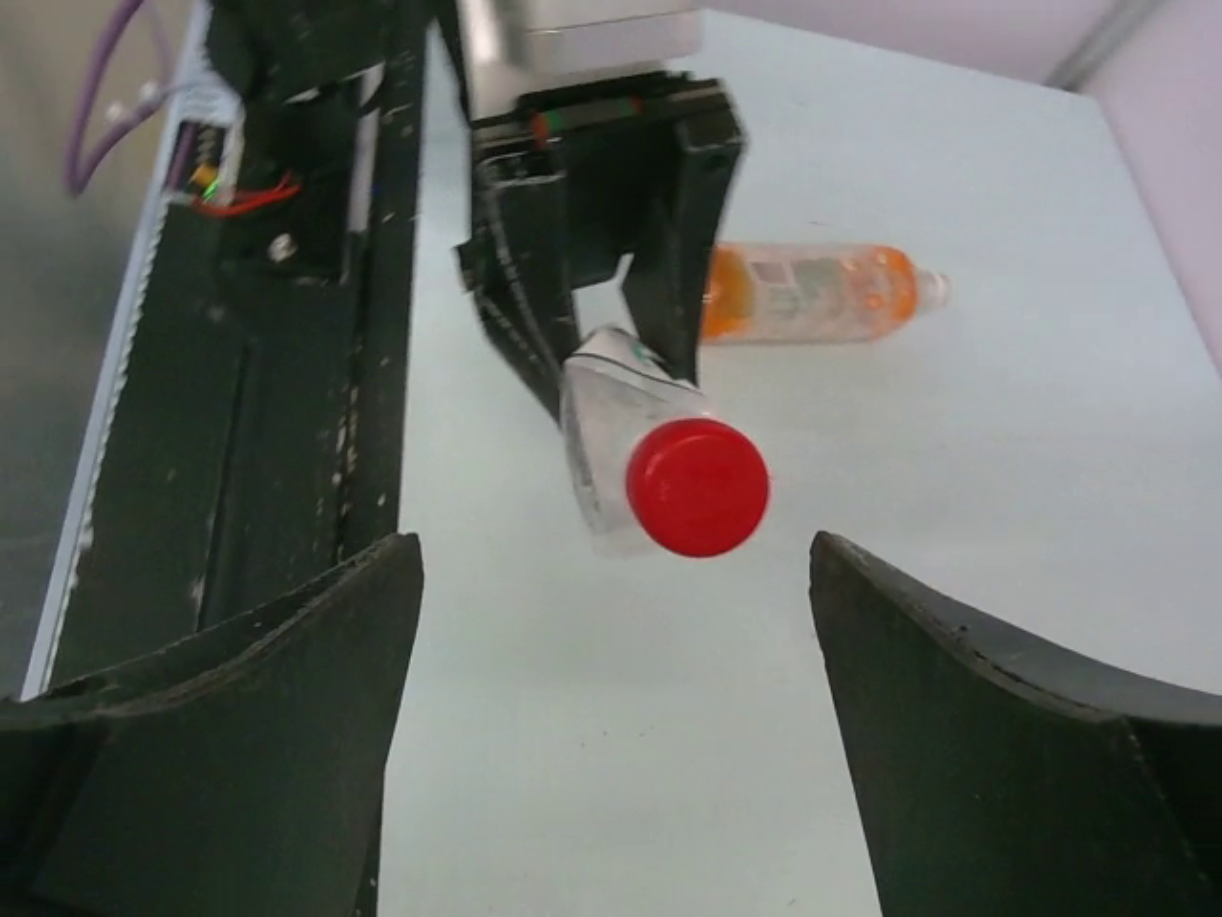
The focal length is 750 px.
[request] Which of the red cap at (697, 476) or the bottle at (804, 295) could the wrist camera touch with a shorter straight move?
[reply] the red cap
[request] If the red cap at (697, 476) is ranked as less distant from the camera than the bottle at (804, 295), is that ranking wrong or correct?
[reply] correct
